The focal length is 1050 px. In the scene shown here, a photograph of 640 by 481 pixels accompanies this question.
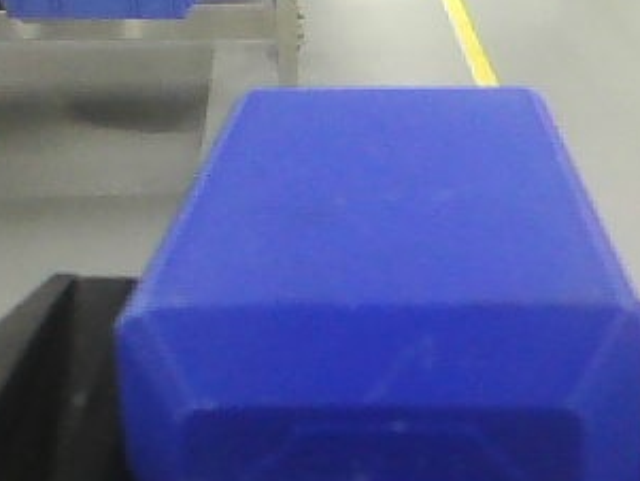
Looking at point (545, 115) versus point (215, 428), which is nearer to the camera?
point (215, 428)

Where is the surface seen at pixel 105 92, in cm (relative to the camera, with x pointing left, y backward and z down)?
(51.9, -252.8, -35.7)

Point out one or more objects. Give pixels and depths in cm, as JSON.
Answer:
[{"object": "small-knob blue block", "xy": [381, 311], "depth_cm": 8.3}]

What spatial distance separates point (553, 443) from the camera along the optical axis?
78 millimetres

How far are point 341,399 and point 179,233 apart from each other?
0.03 m

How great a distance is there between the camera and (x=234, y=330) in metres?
0.08

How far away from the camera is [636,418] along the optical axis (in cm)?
8.3

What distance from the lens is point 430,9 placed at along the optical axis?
9.761ft

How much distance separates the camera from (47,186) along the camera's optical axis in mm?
2150

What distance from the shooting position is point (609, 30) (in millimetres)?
2850

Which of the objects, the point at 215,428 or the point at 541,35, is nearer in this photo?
the point at 215,428

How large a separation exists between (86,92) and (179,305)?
2.53 m

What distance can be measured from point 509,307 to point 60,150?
228.6cm

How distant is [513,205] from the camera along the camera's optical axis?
0.10 meters

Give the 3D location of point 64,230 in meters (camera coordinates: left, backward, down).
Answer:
(0.481, -2.008, -0.020)

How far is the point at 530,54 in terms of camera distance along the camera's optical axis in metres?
2.71

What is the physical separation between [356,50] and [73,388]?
267.7cm

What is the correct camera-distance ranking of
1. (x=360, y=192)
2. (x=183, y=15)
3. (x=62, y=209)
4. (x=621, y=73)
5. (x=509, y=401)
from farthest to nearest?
(x=621, y=73), (x=62, y=209), (x=183, y=15), (x=360, y=192), (x=509, y=401)
